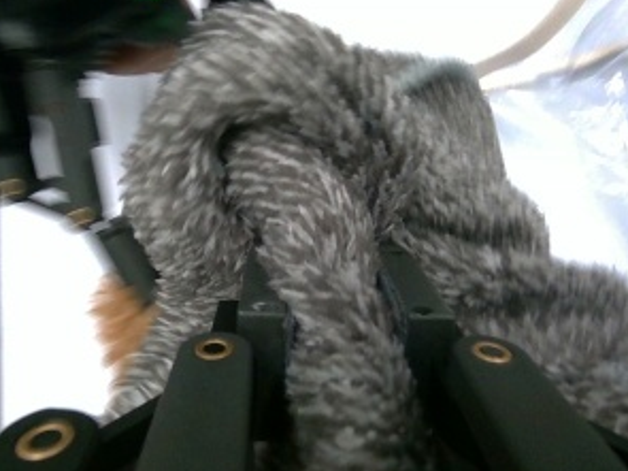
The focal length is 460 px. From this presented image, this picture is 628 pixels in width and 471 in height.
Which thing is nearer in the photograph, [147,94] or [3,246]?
[3,246]

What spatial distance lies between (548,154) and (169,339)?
252 millimetres

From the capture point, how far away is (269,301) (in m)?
0.079

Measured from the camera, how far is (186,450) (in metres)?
0.050

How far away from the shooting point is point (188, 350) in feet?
0.223

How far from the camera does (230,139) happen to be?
0.301ft

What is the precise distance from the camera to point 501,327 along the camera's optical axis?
10.0 cm

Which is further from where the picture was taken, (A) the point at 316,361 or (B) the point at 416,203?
(B) the point at 416,203

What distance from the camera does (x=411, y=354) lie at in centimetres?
7.7

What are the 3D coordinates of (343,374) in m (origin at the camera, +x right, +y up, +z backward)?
(0.005, -0.022, -0.072)

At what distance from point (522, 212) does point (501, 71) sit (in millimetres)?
216

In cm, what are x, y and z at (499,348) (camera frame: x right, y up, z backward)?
(2.8, -1.7, -7.1)

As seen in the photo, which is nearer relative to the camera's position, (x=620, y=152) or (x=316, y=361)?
(x=316, y=361)

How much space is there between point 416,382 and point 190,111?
0.063 m

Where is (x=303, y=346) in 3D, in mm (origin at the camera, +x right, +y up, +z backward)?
(-2, -18, -77)

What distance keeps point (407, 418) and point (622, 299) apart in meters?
0.060

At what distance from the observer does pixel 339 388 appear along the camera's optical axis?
0.234 feet

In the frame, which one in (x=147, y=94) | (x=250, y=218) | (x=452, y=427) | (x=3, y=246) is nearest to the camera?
(x=452, y=427)

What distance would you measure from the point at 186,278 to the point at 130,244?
0.214 ft

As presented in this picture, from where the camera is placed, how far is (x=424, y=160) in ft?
0.333

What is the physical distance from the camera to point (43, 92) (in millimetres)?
138

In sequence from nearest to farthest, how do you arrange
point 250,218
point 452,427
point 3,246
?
point 452,427 → point 250,218 → point 3,246

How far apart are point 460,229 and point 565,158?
0.669 feet
